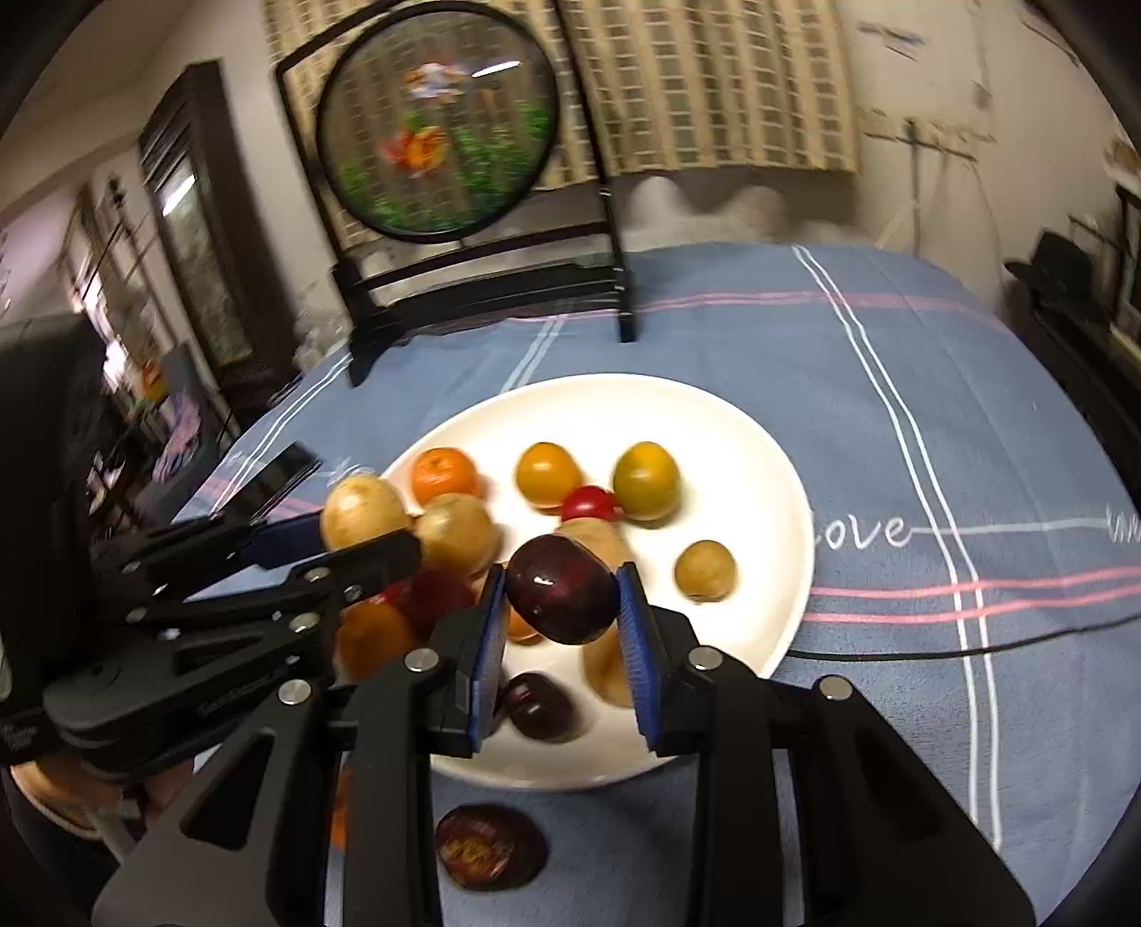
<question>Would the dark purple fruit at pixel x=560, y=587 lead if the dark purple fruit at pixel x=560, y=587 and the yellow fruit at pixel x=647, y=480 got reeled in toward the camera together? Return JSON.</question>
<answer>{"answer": "yes"}</answer>
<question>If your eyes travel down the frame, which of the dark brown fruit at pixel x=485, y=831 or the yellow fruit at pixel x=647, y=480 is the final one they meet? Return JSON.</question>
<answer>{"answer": "the dark brown fruit"}</answer>
